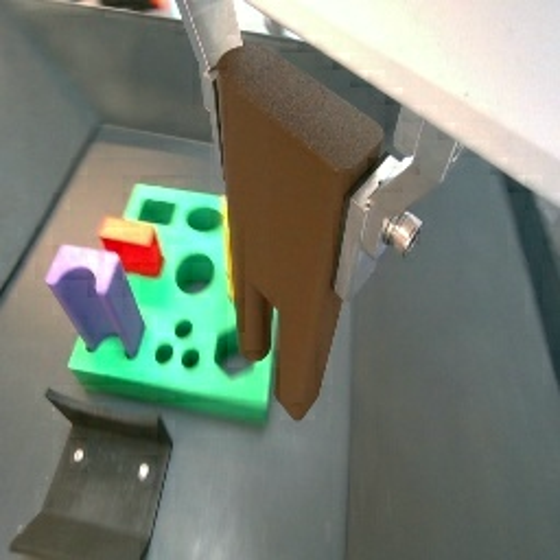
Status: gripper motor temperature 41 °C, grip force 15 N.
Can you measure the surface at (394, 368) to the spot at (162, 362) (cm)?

They're about 27.7 centimeters apart.

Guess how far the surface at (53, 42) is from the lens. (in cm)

Around 58.0 centimeters.

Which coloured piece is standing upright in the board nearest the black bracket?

The purple piece

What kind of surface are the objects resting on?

The grey floor of a bin

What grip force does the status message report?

The reported grip force is 15 N.

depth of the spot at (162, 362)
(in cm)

It's about 41.4 centimeters away.

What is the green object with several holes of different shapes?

It is a block with shaped holes for fitting pieces into.

